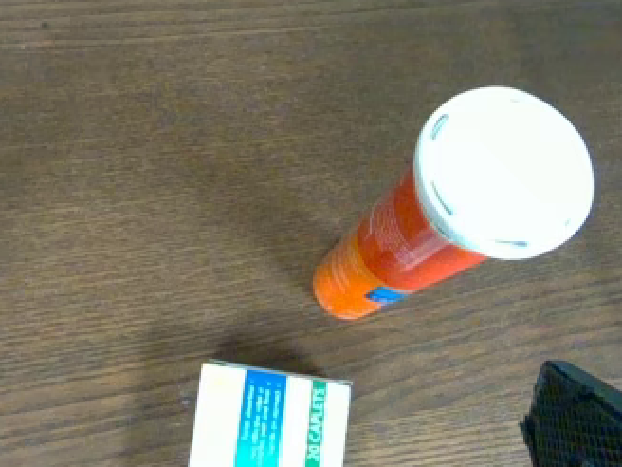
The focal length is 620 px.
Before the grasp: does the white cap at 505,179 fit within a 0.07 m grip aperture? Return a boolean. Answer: true
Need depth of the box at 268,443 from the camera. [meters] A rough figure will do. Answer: 0.20 m
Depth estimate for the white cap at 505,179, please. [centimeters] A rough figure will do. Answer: 12 cm
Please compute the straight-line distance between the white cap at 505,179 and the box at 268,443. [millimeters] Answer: 125 mm
